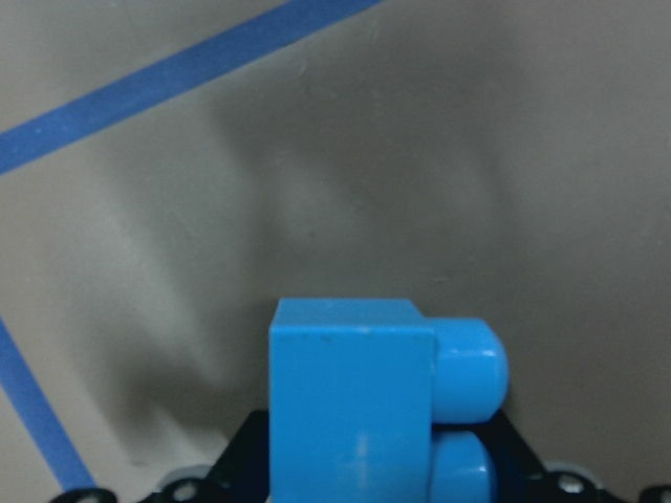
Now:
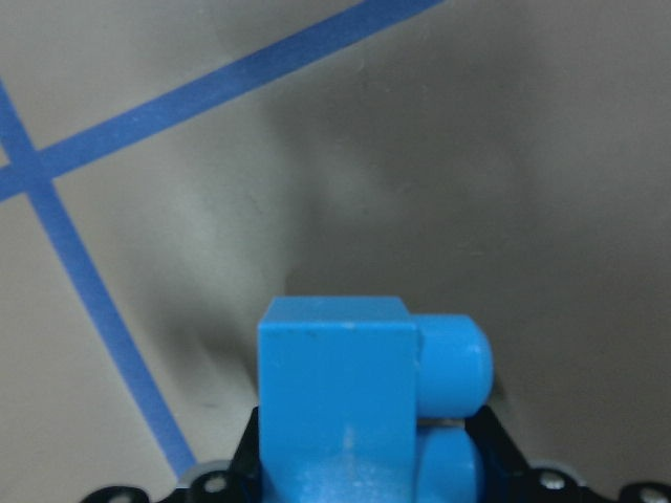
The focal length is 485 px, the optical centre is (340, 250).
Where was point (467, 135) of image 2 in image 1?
[426, 146]
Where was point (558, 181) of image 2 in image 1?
[528, 197]
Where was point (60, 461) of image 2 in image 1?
out of view
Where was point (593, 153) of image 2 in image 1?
[566, 165]
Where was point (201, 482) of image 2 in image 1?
on the gripper
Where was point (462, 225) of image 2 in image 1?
[424, 248]
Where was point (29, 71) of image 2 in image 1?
out of view
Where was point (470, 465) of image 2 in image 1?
moved
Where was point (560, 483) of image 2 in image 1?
on the gripper
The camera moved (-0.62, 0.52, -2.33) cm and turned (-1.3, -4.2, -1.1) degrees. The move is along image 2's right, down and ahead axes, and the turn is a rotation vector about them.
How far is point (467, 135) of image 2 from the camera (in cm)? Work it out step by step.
In image 1: (426, 146)
Lens distortion: small
With the camera's turn undone = (426, 146) rotated by (1.3, 4.2, 1.1) degrees = (466, 135)
Parallax in x = 466 - 467 = -1 px, too small to triangulate
Depth ≈ 16.5 cm
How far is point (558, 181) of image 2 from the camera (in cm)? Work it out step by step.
In image 1: (528, 197)
Lens distortion: small
With the camera's turn undone = (528, 197) rotated by (1.3, 4.2, 1.1) degrees = (572, 188)
Parallax in x = 572 - 558 = 14 px
Pixels from centre = 572 - 340 = 232 px
Depth = (focal length × move right - pixels from centre × move ahead) / parallax = (485 × (-0.62) - 232 × (-2.33)) / 14 = (-300.7 - (-540.56)) / 14 = 239.86 / 14 = 17.1 cm
